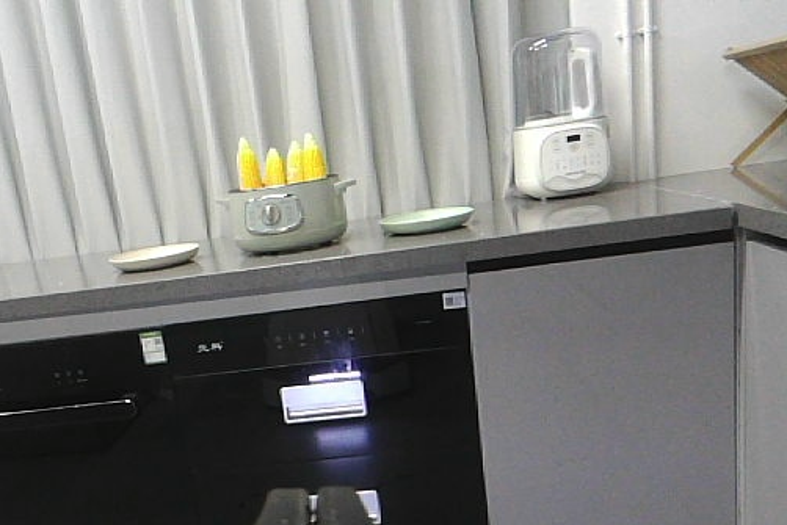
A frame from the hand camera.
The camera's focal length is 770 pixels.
Operator: Hit the corn from its right side, as seen in the image: would it move toward the picture's middle?
Robot: no
Operator: When the corn is dragged toward the photo's centre, which side of it leads, right or left?
Robot: right
